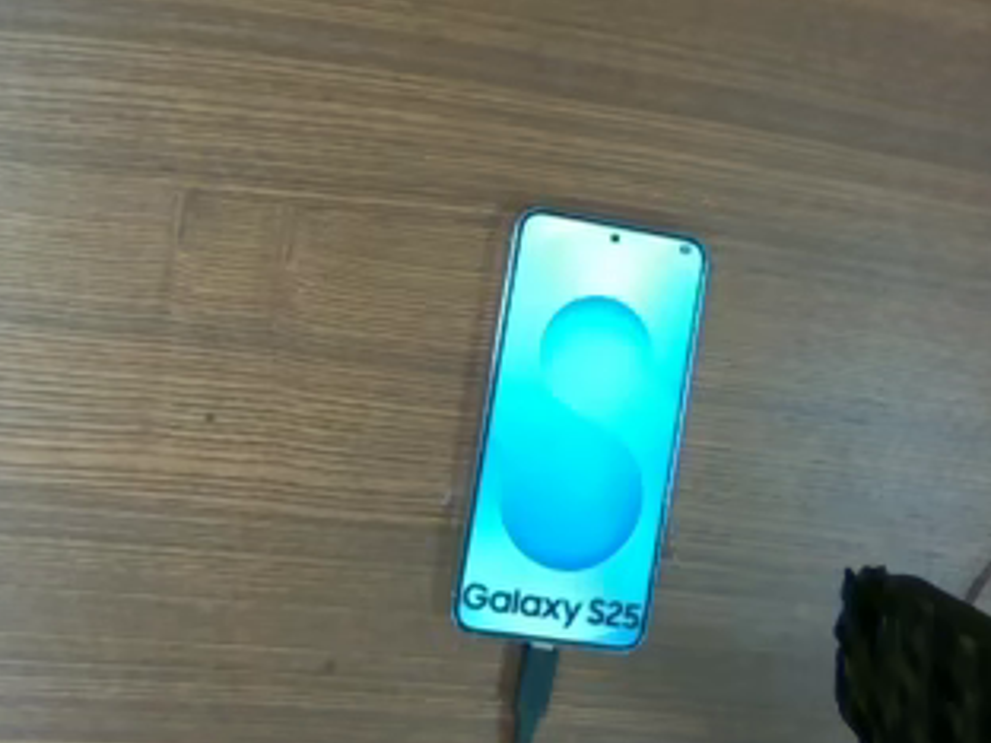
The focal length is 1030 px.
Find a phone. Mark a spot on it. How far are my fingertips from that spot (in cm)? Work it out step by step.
Where the fingertips would meet: at (366, 624), depth ≈ 9.5 cm
Phone: at (605, 293), depth ≈ 35.6 cm
Ahead = object depth − fingertip depth = 35.6 − 9.5 = 26.1 cm
Right of the fingertips ≈ 8.0 cm
Down from the fingertips ≈ -2.2 cm
Distance = √(ahead² + right² + down²) = √(26.1² + 8.0² + (-2.2)²) = 27.4 cm
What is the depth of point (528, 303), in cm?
35.3
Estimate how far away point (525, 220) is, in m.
0.353
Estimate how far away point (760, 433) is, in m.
0.375
